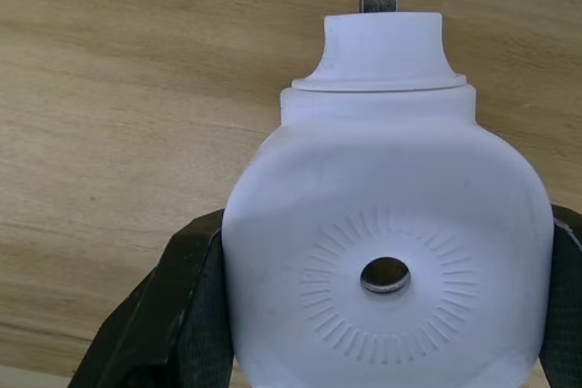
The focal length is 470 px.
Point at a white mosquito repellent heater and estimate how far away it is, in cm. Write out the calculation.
Pixel: (389, 227)
Opposite edges: (244, 172), (534, 172)
Apparent size = 534 - 244 = 290 px
Real size ~ 4.9 cm
Distance from the camera = focal length * real size / apparent size = 470 * 4.9 / 290 = 7.9 cm
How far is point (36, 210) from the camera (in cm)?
12.5
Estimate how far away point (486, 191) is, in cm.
7.5
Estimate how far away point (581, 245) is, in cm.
7.3
